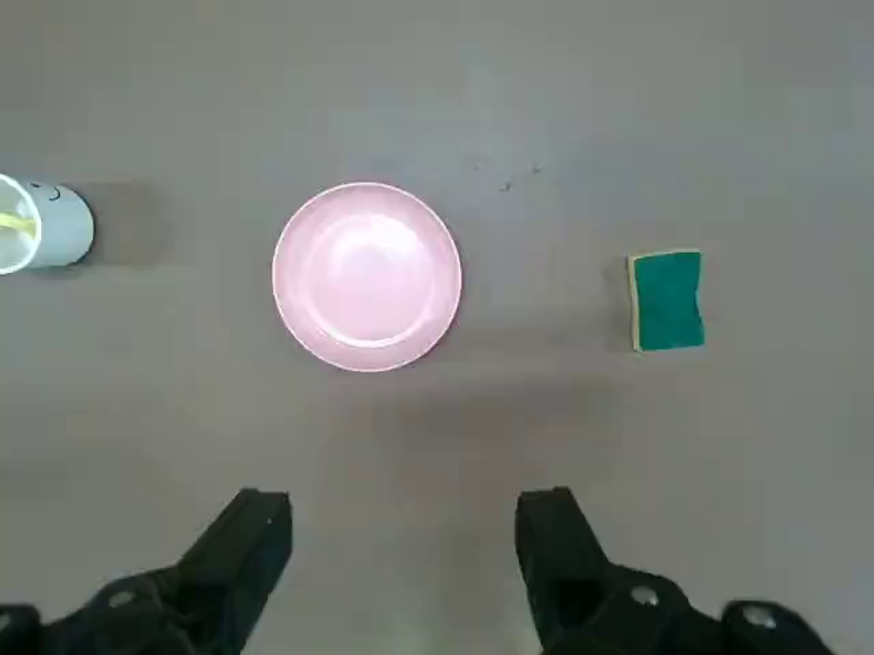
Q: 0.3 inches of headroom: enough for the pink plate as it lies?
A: no
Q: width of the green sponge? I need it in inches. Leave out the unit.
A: 2.6
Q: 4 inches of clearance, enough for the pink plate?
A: no
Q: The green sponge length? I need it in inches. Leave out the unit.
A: 4.0
